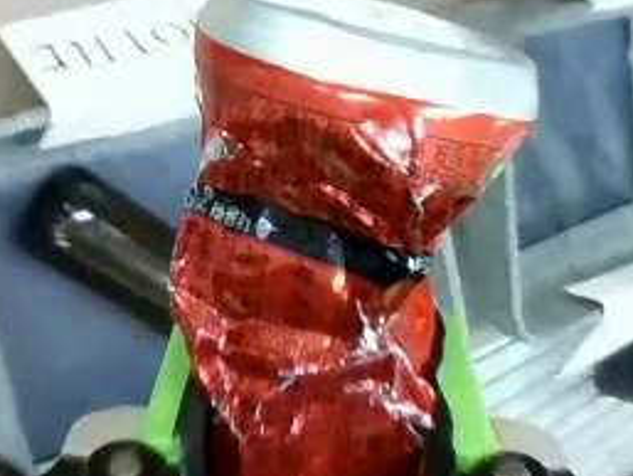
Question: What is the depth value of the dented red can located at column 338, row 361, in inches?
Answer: About 5.2 in from the camera.

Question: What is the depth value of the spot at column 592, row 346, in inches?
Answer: About 26.4 in from the camera.

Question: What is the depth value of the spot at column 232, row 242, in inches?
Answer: About 5.2 in from the camera.

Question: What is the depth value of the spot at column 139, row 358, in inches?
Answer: About 20.6 in from the camera.

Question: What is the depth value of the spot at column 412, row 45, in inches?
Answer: About 4.9 in from the camera.

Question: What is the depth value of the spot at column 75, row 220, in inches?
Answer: About 17.5 in from the camera.

